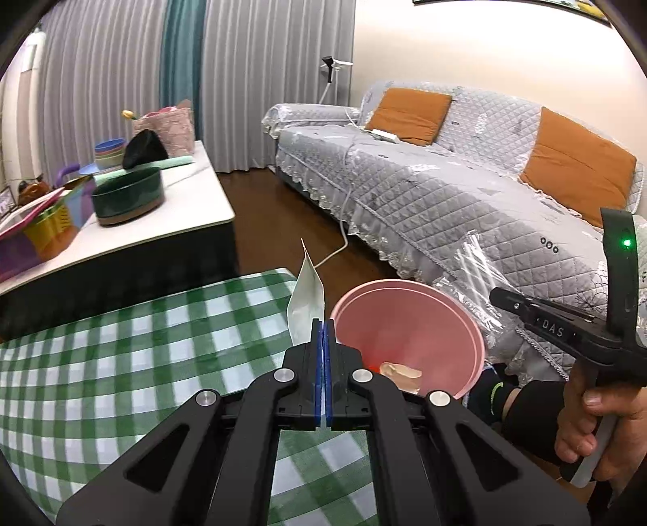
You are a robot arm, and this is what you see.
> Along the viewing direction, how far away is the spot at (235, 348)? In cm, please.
26.4 cm.
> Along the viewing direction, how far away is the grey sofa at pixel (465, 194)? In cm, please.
52.6 cm.
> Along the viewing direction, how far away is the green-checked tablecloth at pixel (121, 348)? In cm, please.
22.9 cm.
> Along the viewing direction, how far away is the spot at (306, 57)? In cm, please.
164.7 cm.
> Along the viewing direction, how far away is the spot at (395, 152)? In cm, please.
83.8 cm.
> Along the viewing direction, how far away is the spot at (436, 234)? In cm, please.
63.2 cm.
